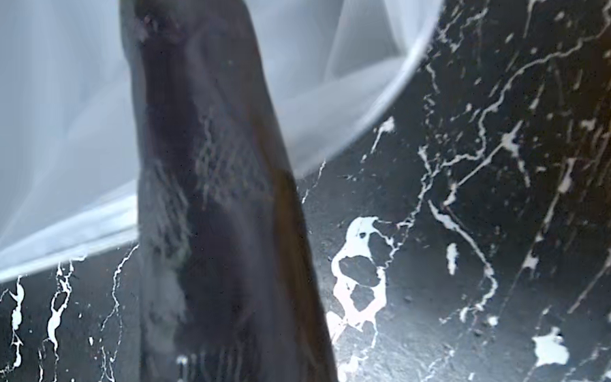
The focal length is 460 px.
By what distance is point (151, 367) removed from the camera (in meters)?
0.065

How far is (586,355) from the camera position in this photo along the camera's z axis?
16.7 cm

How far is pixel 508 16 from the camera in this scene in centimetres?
17.5

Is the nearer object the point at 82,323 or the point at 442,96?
the point at 442,96

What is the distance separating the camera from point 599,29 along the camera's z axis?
167 mm

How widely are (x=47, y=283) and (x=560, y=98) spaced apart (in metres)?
0.270

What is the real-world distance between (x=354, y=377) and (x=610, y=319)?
94mm

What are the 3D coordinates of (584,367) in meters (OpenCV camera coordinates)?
(0.096, 0.058, 0.167)

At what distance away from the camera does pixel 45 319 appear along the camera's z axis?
259 mm

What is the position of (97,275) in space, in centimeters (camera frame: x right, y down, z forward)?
(-11.8, 4.5, 24.4)

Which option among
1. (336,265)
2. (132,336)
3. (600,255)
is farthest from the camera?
(132,336)

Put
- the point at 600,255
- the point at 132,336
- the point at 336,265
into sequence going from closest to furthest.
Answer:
the point at 600,255
the point at 336,265
the point at 132,336

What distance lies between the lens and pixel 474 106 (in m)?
0.179

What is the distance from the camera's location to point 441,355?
0.182m

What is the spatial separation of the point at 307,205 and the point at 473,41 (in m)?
0.085

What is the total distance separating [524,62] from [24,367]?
309mm

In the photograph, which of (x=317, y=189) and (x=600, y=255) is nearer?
(x=600, y=255)

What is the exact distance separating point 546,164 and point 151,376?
15.4cm

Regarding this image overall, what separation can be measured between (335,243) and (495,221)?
6.1cm

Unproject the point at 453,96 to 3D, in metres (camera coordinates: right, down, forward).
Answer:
(0.054, -0.032, 0.182)

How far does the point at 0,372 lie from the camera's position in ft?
0.904

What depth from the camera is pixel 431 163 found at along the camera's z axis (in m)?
0.184

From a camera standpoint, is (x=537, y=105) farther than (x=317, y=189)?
No
